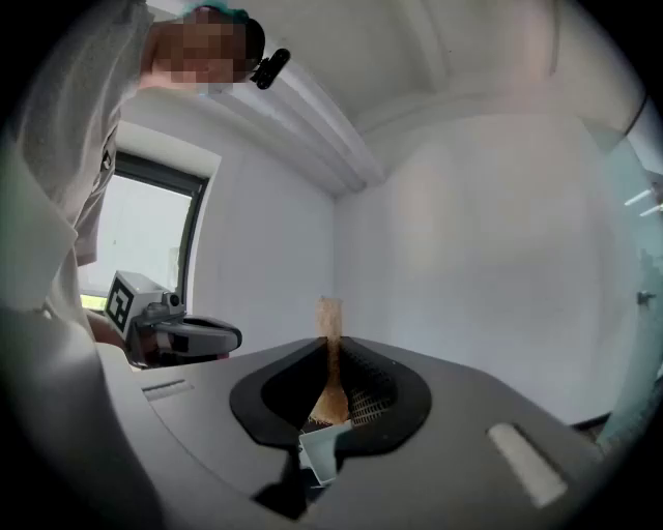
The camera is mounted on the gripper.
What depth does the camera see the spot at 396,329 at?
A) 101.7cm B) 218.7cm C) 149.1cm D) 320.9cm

A) 101.7cm

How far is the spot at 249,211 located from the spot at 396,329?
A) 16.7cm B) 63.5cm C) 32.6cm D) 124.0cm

D) 124.0cm

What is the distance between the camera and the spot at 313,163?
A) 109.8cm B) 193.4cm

A) 109.8cm

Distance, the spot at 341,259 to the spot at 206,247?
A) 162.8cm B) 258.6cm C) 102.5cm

C) 102.5cm

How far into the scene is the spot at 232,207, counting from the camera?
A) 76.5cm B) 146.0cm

A) 76.5cm

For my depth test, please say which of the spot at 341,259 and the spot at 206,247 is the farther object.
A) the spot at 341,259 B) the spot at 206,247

A) the spot at 341,259

